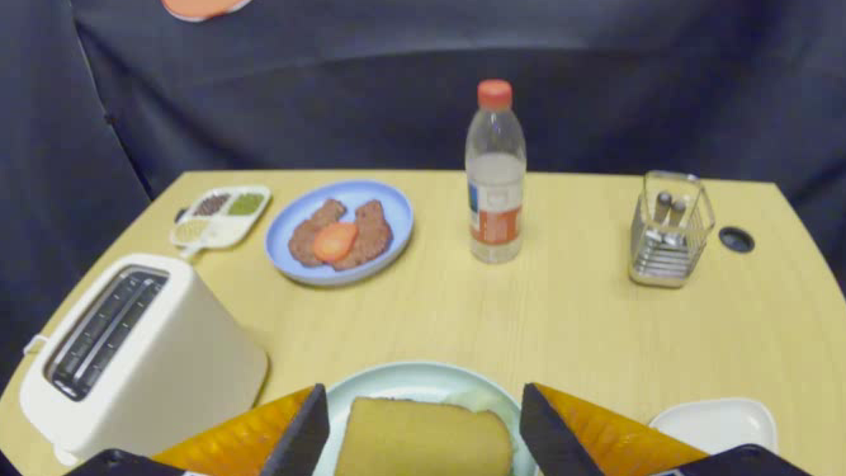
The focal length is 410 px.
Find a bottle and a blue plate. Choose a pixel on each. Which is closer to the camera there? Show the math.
Bottle: at (497, 154), depth ≈ 38.7 cm
Blue plate: at (350, 192), depth ≈ 61.1 cm
Comparison: 38.7 < 61.1
Closer to the camera: bottle
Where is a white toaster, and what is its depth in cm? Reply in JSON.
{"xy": [147, 370], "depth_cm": 22.1}
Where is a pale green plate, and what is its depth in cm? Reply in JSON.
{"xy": [430, 382], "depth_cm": 33.5}
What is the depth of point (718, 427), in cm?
25.0
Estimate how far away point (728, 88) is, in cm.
57.2
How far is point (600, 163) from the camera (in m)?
0.73
